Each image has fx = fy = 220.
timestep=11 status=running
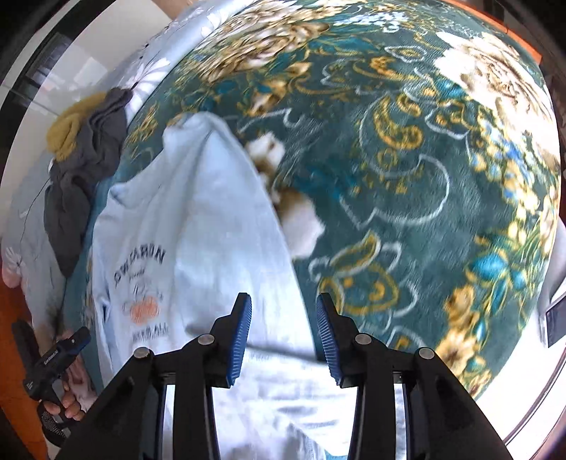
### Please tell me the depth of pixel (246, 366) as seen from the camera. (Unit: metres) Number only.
0.162

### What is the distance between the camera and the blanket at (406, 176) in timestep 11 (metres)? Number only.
0.144

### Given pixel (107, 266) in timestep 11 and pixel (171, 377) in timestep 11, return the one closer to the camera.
pixel (171, 377) in timestep 11

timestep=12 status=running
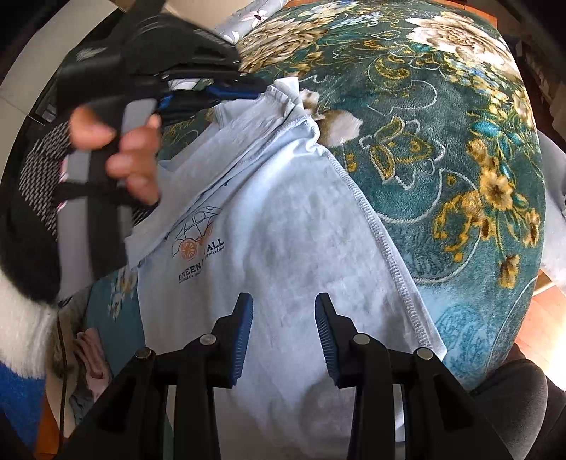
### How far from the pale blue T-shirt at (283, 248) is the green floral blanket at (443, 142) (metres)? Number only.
0.182

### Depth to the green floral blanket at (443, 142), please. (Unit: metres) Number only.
0.143

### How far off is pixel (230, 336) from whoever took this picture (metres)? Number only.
0.082

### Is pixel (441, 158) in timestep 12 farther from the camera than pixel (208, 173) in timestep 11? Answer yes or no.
no

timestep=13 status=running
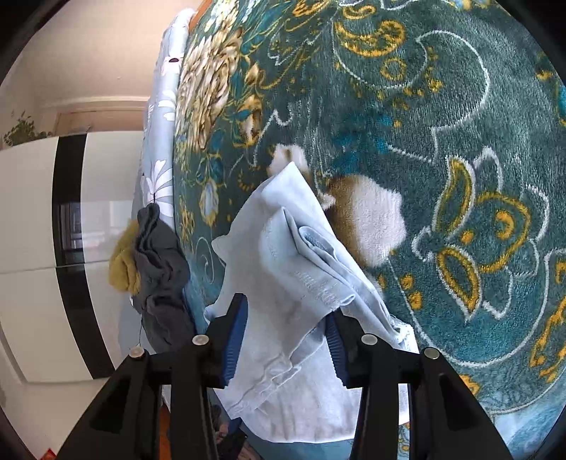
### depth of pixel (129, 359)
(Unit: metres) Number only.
0.060

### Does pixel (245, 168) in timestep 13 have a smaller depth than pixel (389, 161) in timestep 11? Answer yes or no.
no

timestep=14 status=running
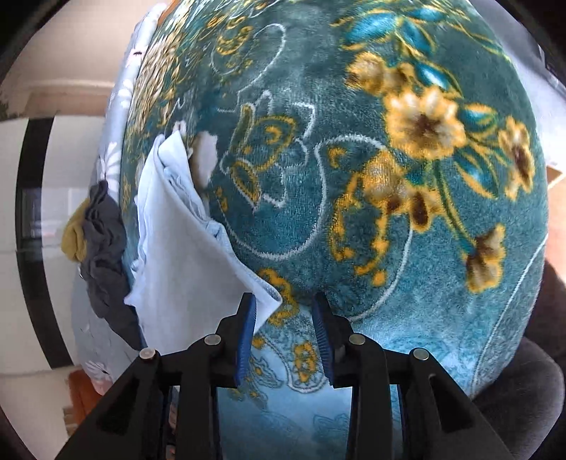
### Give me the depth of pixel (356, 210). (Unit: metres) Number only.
0.100

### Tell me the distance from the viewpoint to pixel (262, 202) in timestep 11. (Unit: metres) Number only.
0.178

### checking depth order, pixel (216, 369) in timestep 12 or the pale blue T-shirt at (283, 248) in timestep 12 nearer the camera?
pixel (216, 369) in timestep 12

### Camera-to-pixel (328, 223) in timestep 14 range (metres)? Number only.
0.110

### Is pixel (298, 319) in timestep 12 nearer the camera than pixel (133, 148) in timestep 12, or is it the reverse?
pixel (133, 148) in timestep 12

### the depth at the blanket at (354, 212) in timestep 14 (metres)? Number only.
0.101

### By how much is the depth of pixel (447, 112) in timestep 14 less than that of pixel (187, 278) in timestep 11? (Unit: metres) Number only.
0.121

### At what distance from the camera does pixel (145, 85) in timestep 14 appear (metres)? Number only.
0.349

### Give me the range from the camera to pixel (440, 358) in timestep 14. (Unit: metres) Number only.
0.078

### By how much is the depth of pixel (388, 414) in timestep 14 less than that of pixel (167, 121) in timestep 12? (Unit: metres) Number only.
0.119

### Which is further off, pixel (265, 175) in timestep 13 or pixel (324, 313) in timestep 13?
pixel (265, 175) in timestep 13

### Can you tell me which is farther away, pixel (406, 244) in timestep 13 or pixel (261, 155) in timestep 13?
pixel (261, 155) in timestep 13

